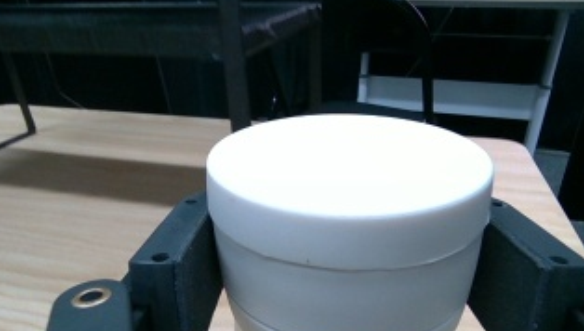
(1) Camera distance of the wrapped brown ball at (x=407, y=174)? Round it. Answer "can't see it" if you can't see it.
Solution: can't see it
(2) Do you see a jar anywhere?
Solution: yes
